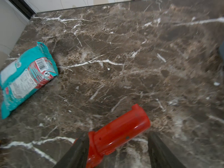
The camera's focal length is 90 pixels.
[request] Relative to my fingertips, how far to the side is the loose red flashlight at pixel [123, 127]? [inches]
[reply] 0.3 inches right.
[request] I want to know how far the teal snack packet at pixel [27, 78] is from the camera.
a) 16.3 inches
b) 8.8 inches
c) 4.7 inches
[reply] b
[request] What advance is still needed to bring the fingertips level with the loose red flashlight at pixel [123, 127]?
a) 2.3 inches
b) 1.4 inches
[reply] b
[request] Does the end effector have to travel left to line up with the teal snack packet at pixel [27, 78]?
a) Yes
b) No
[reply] a
